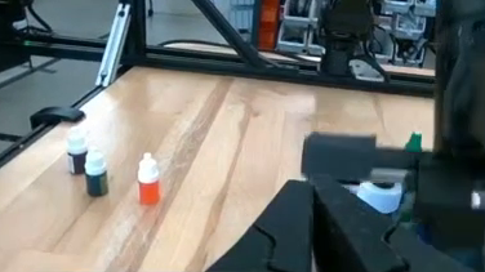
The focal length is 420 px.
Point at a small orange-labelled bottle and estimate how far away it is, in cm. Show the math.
Location: (147, 166)
Endpoints: (148, 154), (148, 204)
Apparent size = 204 - 154 = 50 px
Physical size ≈ 4.6 cm
Depth = focal length * physical size / apparent size = 420 * 4.6 / 50 = 38.6 cm
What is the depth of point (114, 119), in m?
0.541
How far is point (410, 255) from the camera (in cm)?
6.5
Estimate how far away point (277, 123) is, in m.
0.570
